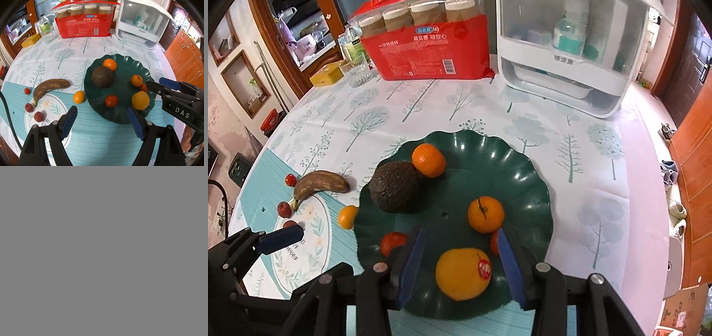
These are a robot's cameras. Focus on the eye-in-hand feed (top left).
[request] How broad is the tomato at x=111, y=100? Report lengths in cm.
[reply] 3.5 cm.
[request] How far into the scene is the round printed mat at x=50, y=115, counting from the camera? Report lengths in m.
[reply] 0.191 m.
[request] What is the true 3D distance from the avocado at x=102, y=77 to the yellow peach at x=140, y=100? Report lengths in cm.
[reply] 11.4 cm.
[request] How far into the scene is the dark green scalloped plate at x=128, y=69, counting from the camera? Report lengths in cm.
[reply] 27.2 cm.
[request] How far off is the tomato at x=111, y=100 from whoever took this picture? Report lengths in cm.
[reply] 19.5 cm.
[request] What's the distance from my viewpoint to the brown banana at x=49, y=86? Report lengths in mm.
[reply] 201 mm.
